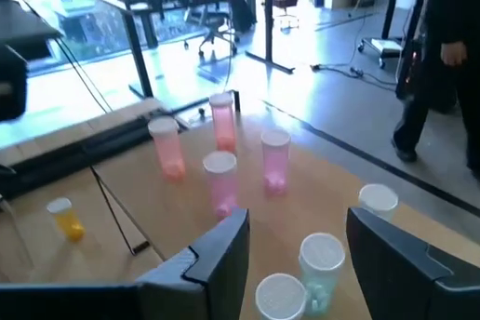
Operator: If this photo were rotated a full 360 degrees, would the pale teal bottle at <321, 259> end up to the right or left of the pink bottle at <162, 126>?
1: left
2: right
Robot: 2
Operator: Two claims: the white cap at <280, 297> is to the left of the pink bottle at <162, 126>, or the white cap at <280, 297> is to the right of the pink bottle at <162, 126>, from the camera's view. Which direction appears in the true claim: right or left?
1: left
2: right
Robot: 2
Operator: Would the pale teal bottle at <321, 259> need a longer hook than the pink bottle at <162, 126> to pull it in to the camera?
1: yes
2: no
Robot: 2
Operator: If a depth cutoff kept only the closer of the pink bottle at <162, 126> and the white cap at <280, 297>, would the pink bottle at <162, 126> be kept?
1: no
2: yes
Robot: 1
